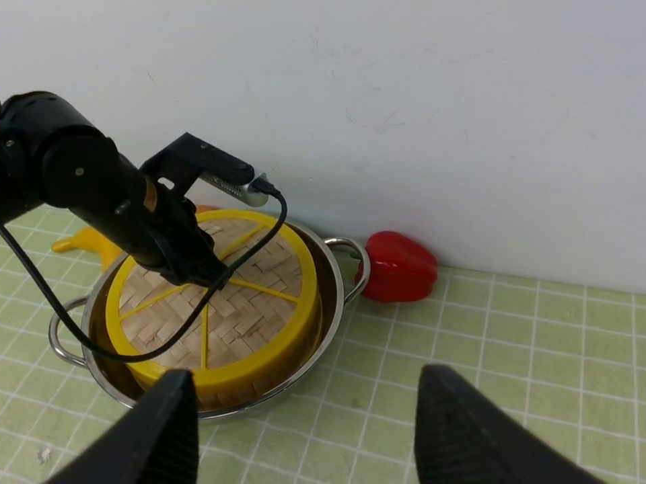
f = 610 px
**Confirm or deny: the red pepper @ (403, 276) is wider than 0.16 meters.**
No.

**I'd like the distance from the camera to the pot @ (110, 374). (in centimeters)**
Approx. 61.5 centimeters.

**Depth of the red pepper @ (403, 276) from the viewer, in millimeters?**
Approx. 666 millimeters.

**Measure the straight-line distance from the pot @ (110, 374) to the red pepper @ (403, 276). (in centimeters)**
Approx. 32.3 centimeters.

